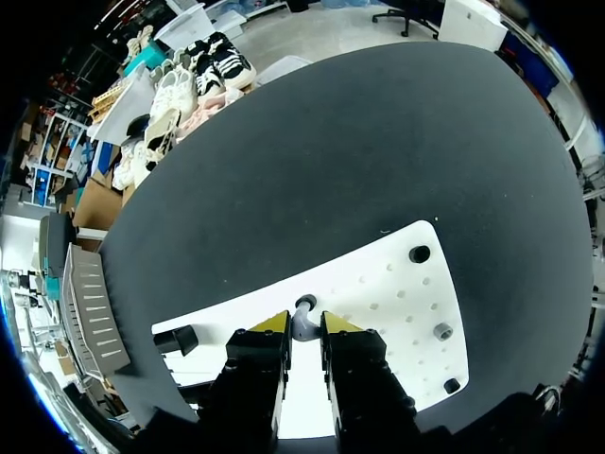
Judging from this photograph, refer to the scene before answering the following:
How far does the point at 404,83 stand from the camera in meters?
0.135

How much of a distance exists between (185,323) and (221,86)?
2.168 ft

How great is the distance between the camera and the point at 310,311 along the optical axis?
0.127 m

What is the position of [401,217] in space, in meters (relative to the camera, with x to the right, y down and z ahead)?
(0.067, -0.014, 0.130)

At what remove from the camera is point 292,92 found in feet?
0.520

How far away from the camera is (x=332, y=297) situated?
0.419 feet

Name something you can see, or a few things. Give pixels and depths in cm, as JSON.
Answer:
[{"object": "small grey earbud", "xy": [302, 306], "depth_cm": 10.3}, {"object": "short black stand", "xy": [181, 339], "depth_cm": 12.1}]

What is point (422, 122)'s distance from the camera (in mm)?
130

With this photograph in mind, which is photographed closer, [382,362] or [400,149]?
[382,362]

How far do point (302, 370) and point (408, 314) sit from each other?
88 mm

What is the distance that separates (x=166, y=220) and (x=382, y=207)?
211mm

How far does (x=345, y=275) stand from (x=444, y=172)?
4.45 inches

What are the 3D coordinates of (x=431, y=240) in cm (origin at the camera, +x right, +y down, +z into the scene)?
(8.5, 0.2, 11.7)

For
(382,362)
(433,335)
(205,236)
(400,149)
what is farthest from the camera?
(205,236)

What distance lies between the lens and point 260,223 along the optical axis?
15.2 cm

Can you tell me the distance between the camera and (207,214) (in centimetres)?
16.5

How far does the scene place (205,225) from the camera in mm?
164

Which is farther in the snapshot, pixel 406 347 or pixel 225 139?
pixel 225 139
